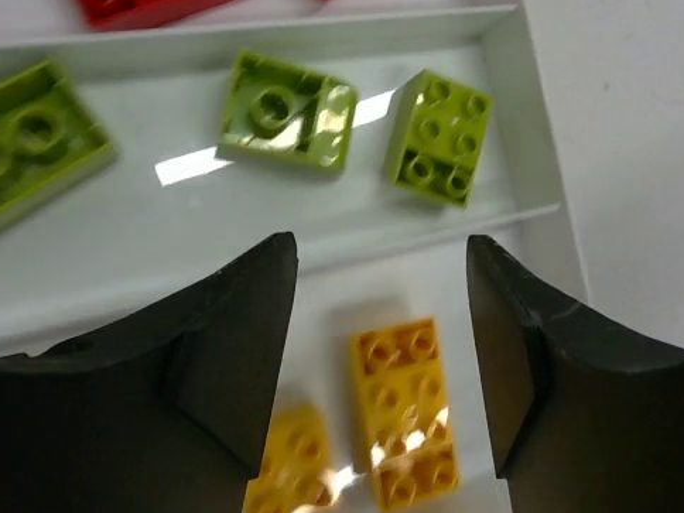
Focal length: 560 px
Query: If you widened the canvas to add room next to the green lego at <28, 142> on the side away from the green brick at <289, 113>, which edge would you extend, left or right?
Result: left
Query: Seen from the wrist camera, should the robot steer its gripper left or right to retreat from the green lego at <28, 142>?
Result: right
